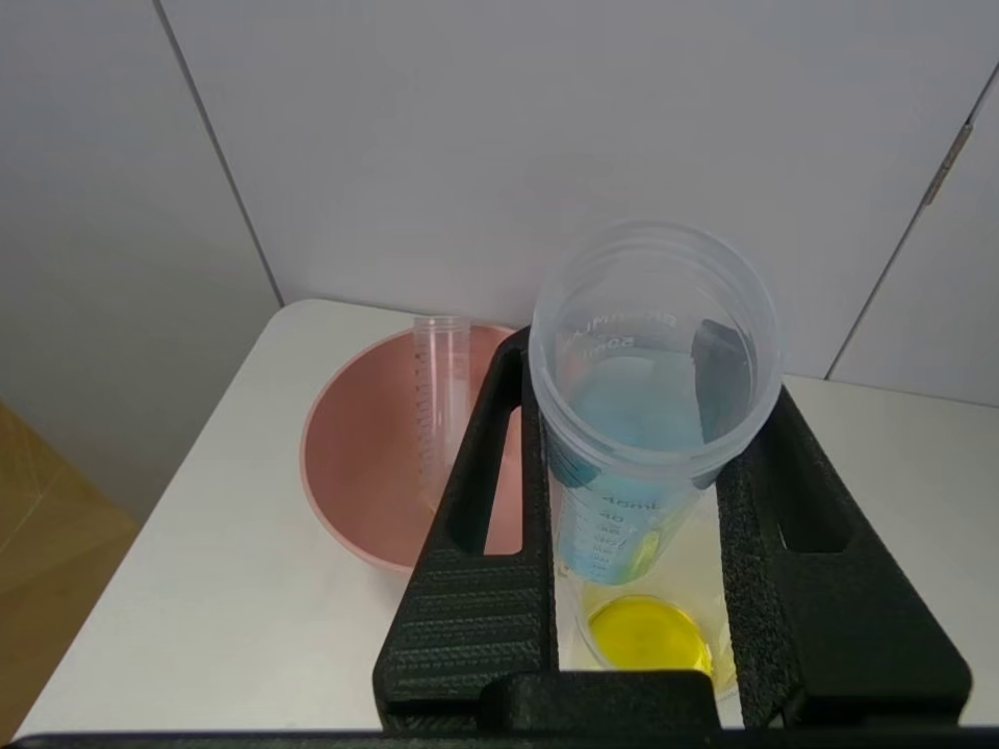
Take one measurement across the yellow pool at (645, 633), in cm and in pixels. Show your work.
True span: about 6.1 cm
Endpoints: (589, 629), (704, 638)
Span in the image = sqrt((704 - 589)^2 + (638 - 629)^2) = 115 px
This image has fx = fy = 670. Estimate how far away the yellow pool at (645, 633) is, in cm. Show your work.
Distance from the camera = focal length * true span / span in the image = 670 * 6.1 / 115 = 35.5 cm
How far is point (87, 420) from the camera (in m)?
0.75
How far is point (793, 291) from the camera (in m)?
0.41
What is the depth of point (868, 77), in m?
0.30
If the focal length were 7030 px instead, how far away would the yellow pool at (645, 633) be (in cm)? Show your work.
Distance from the camera = focal length * true span / span in the image = 7030 * 6.1 / 115 = 372.9 cm
